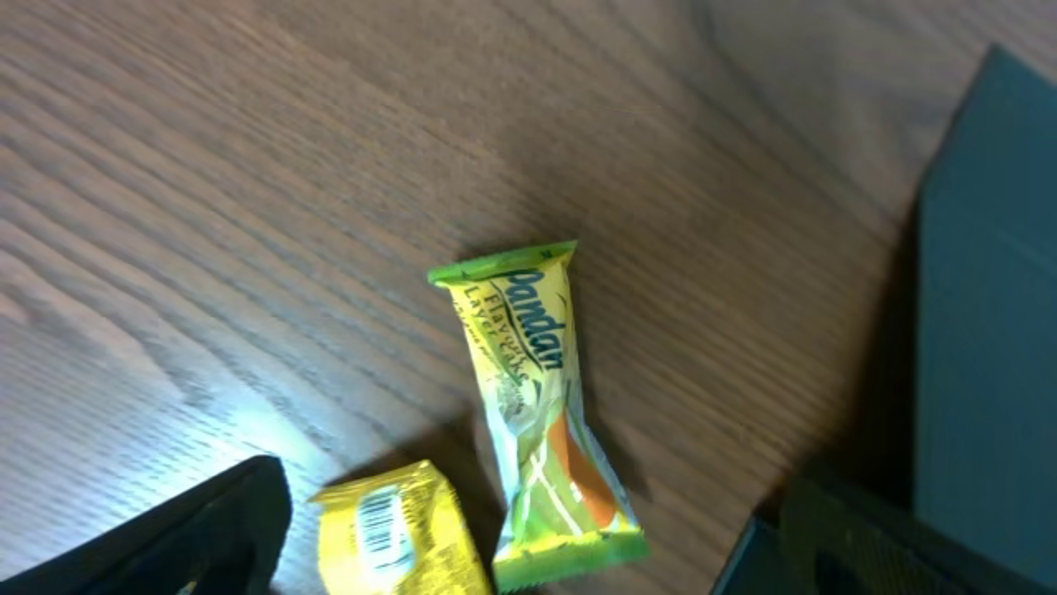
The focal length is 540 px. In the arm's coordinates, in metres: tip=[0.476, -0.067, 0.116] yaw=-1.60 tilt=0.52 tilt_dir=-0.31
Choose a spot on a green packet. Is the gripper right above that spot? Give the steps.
Green packet: at (570, 536)
Going straight down, the gripper lands at: (483, 399)
Offset right in the picture ≈ 0.029 m
Offset up in the picture ≈ -0.045 m
Picture right, in the arm's axes = (cos(yaw), sin(yaw)) = (cos(-1.60), sin(-1.60)) = (-0.029, -1.000)
Picture up, in the arm's axes = (-sin(yaw), cos(yaw)) = (1.000, -0.029)
Move = offset right · picture right + offset up · picture up = 0.029 · (-0.029, -1.000) + (-0.045) · (1.000, -0.029) = (-0.046, -0.028) m
New position = tip + move = (0.476, -0.067) + (-0.046, -0.028) = (0.430, -0.095) m
Length of the move = √((-0.046)² + (-0.028)²) = 0.054 m
Lined up (within 0.02 m)? 0.054 ≥ 0.02, so no
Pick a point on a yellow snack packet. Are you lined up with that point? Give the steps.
Yellow snack packet: at (398, 551)
Going straight down, the gripper lands at: (483, 399)
Offset right in the picture ≈ -0.029 m
Offset up in the picture ≈ -0.047 m
Picture right, in the arm's axes = (cos(yaw), sin(yaw)) = (cos(-1.60), sin(-1.60)) = (-0.029, -1.000)
Picture up, in the arm's axes = (-sin(yaw), cos(yaw)) = (1.000, -0.029)
Move = offset right · picture right + offset up · picture up = -0.029 · (-0.029, -1.000) + (-0.047) · (1.000, -0.029) = (-0.046, 0.030) m
New position = tip + move = (0.476, -0.067) + (-0.046, 0.030) = (0.430, -0.037) m
Length of the move = √((-0.046)² + 0.030²) = 0.055 m
Lined up (within 0.02 m)? 0.055 ≥ 0.02, so no
